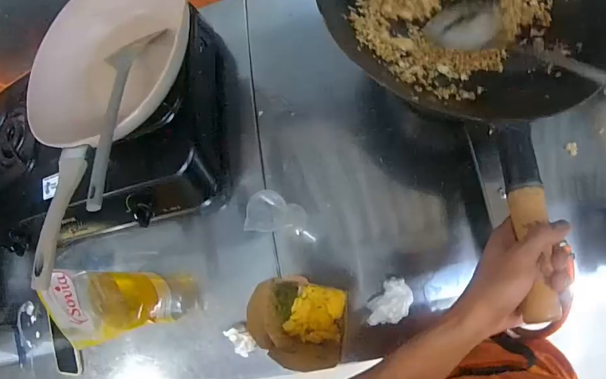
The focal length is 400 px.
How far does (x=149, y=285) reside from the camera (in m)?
0.601

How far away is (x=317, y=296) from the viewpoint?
0.589 metres

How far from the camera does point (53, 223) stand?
1.396 feet

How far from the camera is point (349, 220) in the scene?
3.025ft

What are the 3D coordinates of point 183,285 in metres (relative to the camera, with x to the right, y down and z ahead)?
(-0.225, 0.169, 0.705)

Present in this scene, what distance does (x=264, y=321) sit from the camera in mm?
533

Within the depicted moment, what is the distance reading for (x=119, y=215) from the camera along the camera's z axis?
657mm

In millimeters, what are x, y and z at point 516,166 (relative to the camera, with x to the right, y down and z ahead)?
(200, -24, 342)

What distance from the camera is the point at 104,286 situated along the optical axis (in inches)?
20.51

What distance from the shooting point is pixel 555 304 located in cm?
28.3

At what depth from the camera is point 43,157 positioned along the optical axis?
642mm

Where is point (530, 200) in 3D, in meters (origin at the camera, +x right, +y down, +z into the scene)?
(0.203, 0.008, 0.321)
